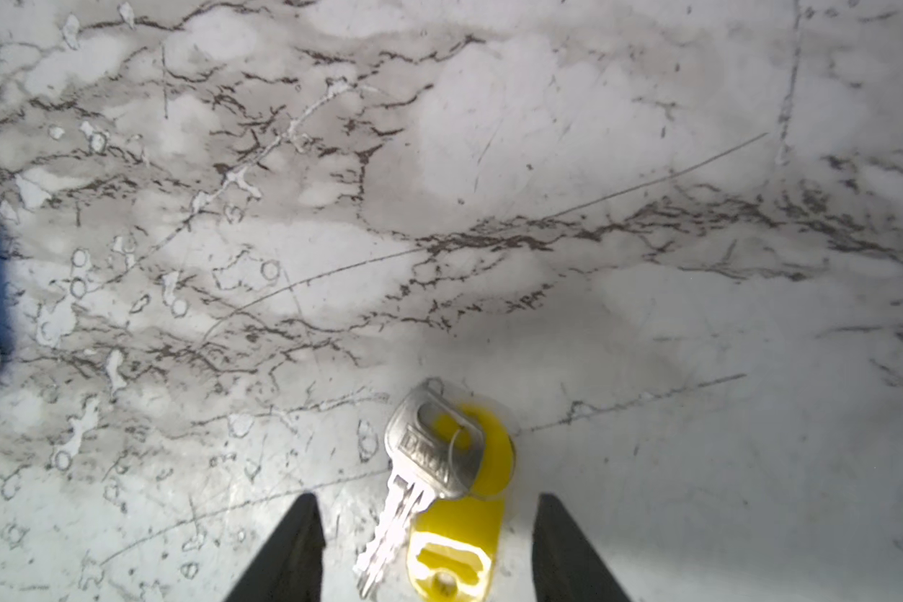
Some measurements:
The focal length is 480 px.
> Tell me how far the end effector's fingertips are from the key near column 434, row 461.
That's about 3.0cm.
